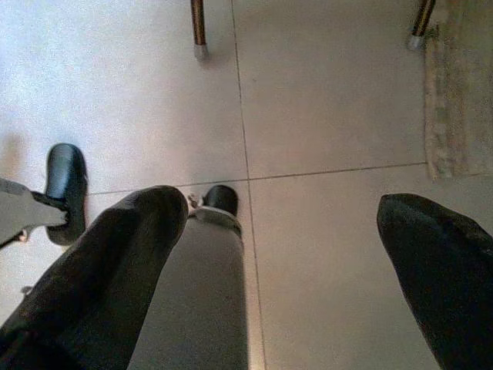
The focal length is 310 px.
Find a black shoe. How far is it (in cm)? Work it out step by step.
Pixel: (221, 196)
Opposite edges: (207, 193), (237, 203)
Size in pixels = √((237 - 207)² + (203 - 193)²) = 32 px
True size ≈ 6.2 cm
Distance = focal length × true size / size in pixels = 310 × 6.2 / 32 = 60.1 cm
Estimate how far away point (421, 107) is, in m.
0.620
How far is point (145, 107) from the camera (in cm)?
60.5
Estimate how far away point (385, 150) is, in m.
0.624
